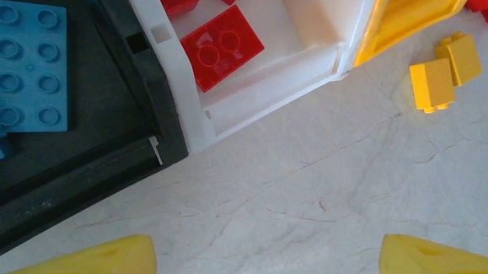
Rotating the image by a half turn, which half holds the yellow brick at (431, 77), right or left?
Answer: left
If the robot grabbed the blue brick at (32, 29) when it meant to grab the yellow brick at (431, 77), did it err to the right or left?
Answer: left
